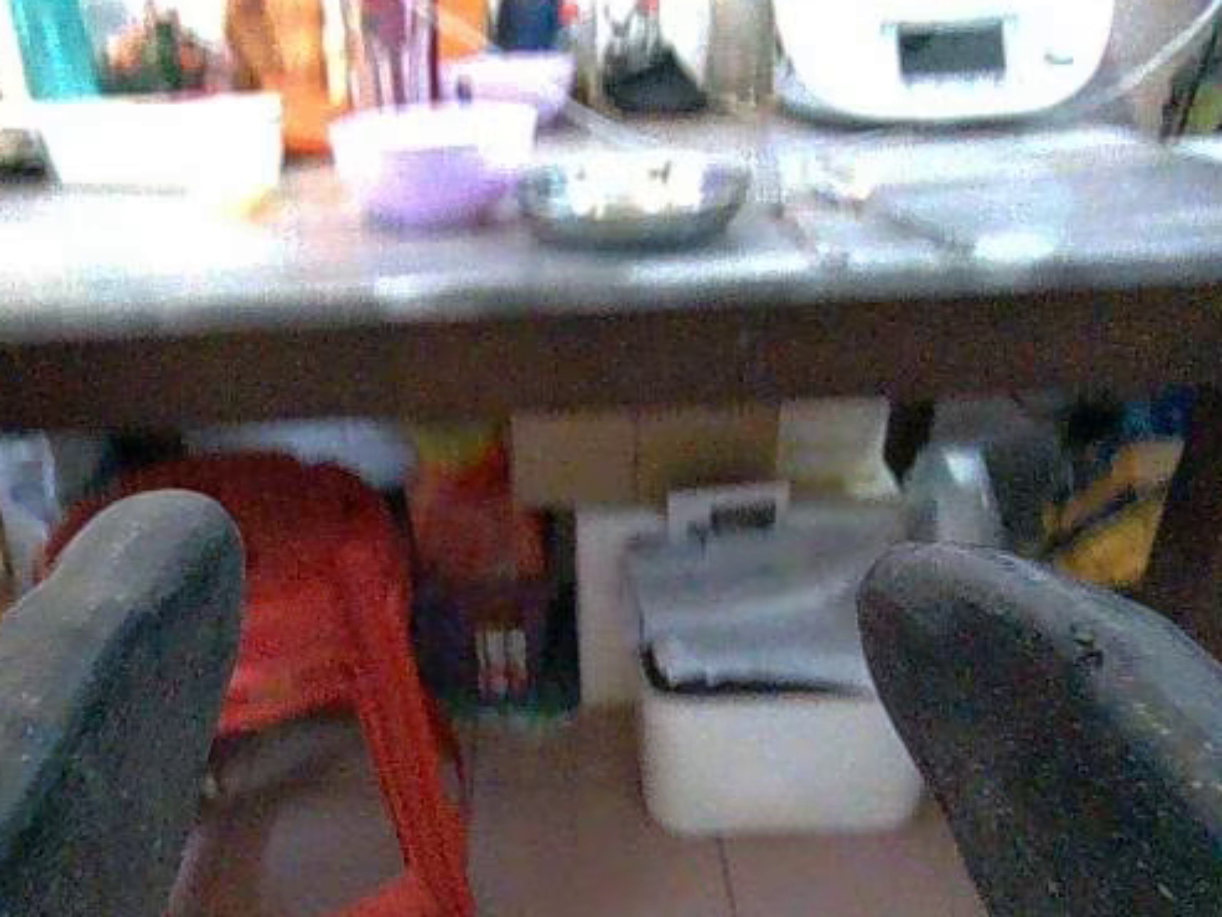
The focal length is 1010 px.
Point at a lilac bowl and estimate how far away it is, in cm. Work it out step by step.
Pixel: (425, 164)
Edge pixels: (339, 170), (527, 161)
Apparent size = √((527 - 339)² + (170 - 161)²) = 188 px
True size ≈ 12.6 cm
Distance = focal length × true size / apparent size = 1010 × 12.6 / 188 = 67.7 cm
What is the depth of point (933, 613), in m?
0.094
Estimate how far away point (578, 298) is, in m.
0.568
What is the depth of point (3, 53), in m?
1.092
